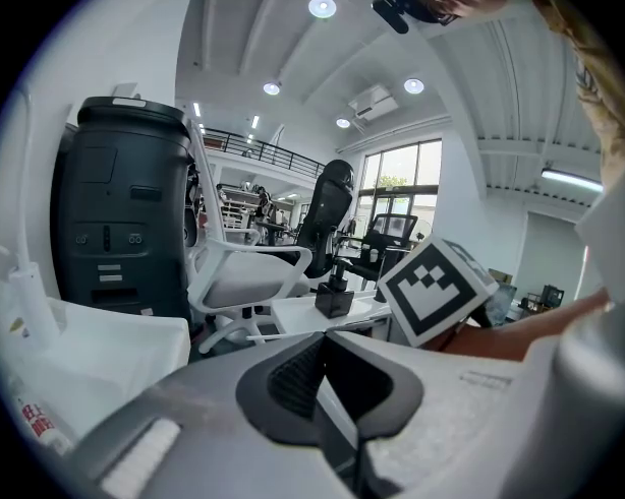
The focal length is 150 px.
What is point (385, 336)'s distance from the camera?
0.403 feet

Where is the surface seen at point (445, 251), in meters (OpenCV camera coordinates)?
(0.099, 0.001, 0.092)

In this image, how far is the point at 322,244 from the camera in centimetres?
105.2

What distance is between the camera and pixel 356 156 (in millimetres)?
5418

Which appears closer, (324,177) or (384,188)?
(324,177)

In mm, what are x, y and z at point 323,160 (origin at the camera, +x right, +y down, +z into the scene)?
(408, -3632, 5684)

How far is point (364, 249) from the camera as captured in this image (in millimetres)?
1459

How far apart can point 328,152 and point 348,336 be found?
269.58 inches

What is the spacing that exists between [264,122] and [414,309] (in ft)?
21.30

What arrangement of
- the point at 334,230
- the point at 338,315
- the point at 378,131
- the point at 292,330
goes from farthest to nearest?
the point at 378,131 → the point at 334,230 → the point at 338,315 → the point at 292,330

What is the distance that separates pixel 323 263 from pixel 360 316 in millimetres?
725

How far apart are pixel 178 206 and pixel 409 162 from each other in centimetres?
562.0

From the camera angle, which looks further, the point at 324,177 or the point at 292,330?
the point at 324,177

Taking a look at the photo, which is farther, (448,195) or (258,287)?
(448,195)

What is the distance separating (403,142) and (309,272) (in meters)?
5.43

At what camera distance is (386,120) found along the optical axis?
3843 mm

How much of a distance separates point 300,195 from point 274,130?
269.1cm

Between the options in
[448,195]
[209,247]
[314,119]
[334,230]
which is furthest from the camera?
[314,119]

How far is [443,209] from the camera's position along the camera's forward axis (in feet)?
10.17

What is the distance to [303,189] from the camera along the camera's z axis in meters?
5.97

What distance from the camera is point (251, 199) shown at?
4.97 m

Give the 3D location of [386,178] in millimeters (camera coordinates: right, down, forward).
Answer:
(2543, -2499, 4725)

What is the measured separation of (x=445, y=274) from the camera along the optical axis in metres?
0.09
